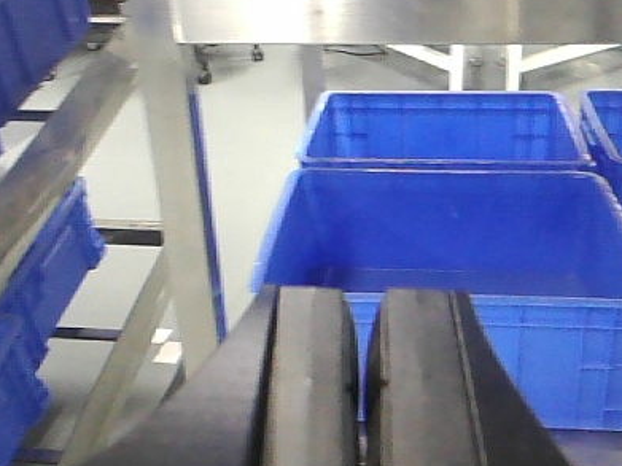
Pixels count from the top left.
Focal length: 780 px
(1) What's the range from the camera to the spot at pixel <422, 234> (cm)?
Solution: roughly 109.7cm
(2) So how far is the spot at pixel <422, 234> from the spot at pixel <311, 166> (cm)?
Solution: roughly 18.3cm
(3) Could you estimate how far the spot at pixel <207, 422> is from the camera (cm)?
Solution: roughly 8.1cm
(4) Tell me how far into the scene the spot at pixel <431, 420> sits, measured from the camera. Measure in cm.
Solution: roughly 8.4cm
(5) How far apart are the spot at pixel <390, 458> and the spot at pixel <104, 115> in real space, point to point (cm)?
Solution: roughly 110.3cm
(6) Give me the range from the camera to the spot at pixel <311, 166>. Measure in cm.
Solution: roughly 110.5cm
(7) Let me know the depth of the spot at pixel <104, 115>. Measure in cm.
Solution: roughly 112.3cm
